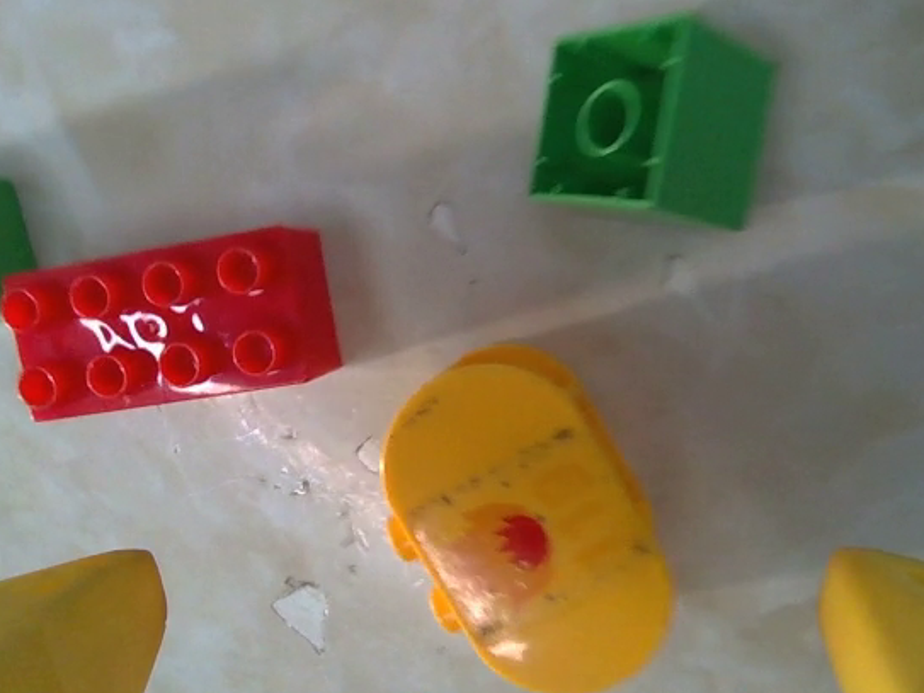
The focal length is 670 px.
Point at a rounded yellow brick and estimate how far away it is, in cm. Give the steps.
Pixel: (523, 528)
Endpoints: (436, 378), (615, 682)
Apparent size = sqrt((615 - 436)**2 + (682 - 378)**2) = 353 px
Actual size ~ 6.2 cm
Distance = focal length * actual size / apparent size = 670 * 6.2 / 353 = 11.8 cm
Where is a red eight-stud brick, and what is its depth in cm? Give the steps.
Pixel: (171, 341)
Endpoints: (19, 354), (329, 297)
Apparent size = sqrt((329 - 19)**2 + (354 - 297)**2) = 315 px
Actual size ~ 6.4 cm
Distance = focal length * actual size / apparent size = 670 * 6.4 / 315 = 13.6 cm
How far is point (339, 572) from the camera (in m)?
0.156
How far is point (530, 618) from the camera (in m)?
0.118
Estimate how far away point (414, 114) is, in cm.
14.4
